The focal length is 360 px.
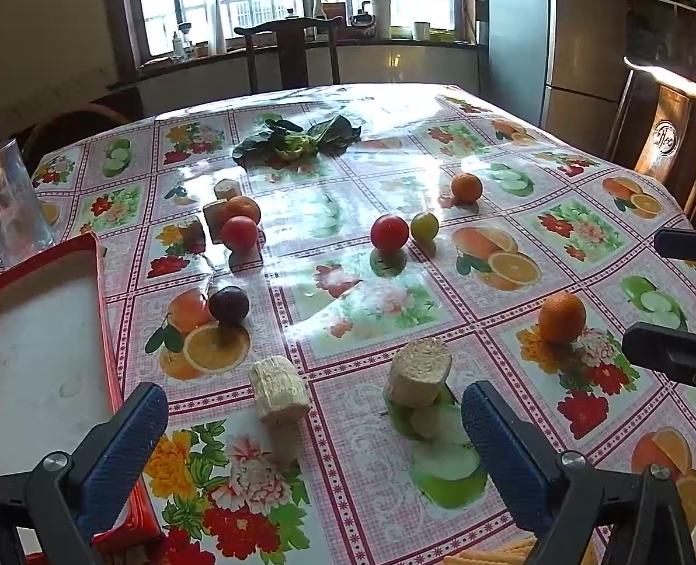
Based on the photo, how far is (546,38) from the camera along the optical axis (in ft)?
3.55

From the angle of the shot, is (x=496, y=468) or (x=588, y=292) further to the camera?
(x=588, y=292)

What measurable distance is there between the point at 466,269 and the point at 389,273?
0.216 ft

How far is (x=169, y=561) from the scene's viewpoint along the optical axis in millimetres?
121

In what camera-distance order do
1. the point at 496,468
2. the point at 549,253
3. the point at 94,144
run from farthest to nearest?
the point at 94,144, the point at 549,253, the point at 496,468

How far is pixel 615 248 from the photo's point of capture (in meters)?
0.30

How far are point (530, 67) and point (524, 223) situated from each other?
144.0 cm

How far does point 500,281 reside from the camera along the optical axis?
275 mm

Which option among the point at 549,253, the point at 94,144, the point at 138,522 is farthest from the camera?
the point at 94,144

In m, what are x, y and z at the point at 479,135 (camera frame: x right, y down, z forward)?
(0.210, -0.229, 0.508)

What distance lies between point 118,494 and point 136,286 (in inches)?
9.88

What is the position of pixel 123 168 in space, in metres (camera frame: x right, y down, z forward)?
(-0.321, -0.167, 0.429)

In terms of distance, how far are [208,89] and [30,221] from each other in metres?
1.40

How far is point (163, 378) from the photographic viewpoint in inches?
8.15

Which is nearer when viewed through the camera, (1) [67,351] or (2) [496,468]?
(2) [496,468]

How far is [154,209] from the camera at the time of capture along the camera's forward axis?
380 mm

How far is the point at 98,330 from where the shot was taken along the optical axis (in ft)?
0.76

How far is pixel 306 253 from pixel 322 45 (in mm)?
1471

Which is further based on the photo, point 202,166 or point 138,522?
point 202,166

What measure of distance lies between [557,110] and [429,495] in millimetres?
1624

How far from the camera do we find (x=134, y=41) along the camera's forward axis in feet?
3.88

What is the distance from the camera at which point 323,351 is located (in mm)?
226

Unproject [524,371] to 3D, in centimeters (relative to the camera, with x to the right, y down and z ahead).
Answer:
(11.6, 5.7, 21.0)
